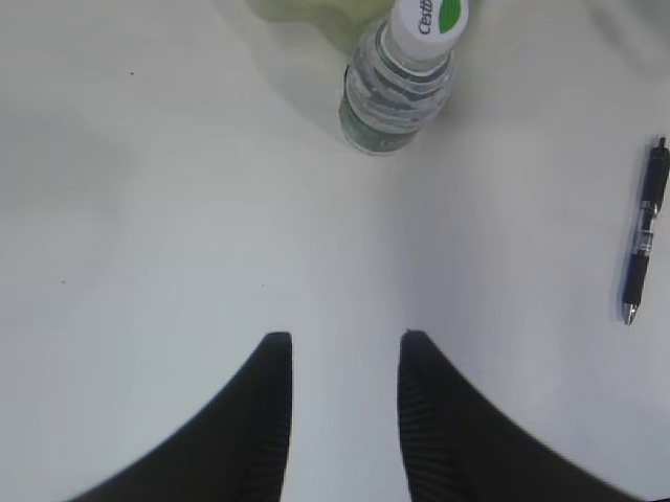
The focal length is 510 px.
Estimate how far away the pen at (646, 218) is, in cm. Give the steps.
Actual size ≈ 14.8 cm
Endpoints: (624, 321), (664, 138)
Apparent size = √((664 - 624)² + (321 - 138)²) = 187 px
Distance from the camera = focal length · actual size / apparent size = 510 · 14.8 / 187 = 40.4 cm
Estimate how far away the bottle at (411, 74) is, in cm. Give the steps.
Actual size ≈ 5.7 cm
Endpoints: (350, 60), (450, 84)
Apparent size = √((450 - 350)² + (84 - 60)²) = 103 px
Distance from the camera = focal length · actual size / apparent size = 510 · 5.7 / 103 = 28.2 cm
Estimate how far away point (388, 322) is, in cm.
39.1
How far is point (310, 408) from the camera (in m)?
0.385
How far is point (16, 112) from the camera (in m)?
0.386
